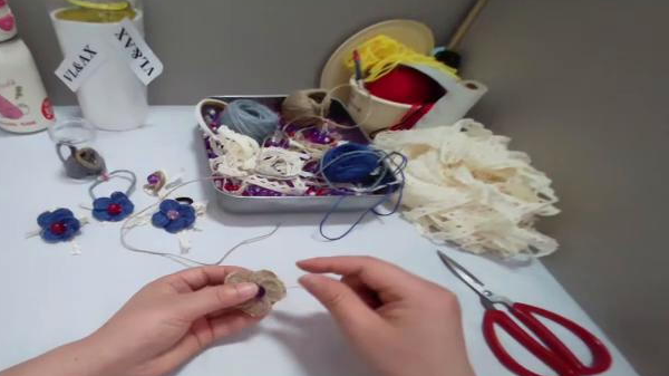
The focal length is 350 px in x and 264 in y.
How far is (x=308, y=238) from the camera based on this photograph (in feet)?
1.29

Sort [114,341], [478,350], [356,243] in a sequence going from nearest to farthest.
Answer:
[114,341]
[478,350]
[356,243]

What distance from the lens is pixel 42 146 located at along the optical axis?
0.40 meters

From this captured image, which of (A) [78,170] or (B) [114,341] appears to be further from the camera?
(A) [78,170]

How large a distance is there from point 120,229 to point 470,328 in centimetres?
35.2

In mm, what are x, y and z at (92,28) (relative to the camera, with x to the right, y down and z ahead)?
(-254, -236, 383)

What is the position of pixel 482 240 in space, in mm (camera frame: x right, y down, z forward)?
(141, 76, 438)

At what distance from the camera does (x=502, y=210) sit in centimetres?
41.7

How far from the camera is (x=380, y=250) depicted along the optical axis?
0.41 meters

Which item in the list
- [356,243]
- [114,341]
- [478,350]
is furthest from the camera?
[356,243]

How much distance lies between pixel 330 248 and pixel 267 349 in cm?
16.2

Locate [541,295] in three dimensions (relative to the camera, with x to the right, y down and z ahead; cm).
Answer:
(18.9, 14.2, 41.6)

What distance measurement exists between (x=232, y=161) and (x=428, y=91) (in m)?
0.27

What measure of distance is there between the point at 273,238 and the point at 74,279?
212 millimetres

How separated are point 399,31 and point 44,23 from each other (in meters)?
0.43

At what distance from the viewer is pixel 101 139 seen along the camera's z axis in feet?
1.45

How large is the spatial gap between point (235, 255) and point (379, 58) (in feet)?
1.31

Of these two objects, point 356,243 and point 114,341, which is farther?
point 356,243

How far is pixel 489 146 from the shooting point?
1.623 feet

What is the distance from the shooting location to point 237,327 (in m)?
0.23

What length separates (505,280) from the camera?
16.58 inches

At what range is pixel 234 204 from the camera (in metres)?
0.38

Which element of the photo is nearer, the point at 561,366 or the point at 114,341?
the point at 114,341
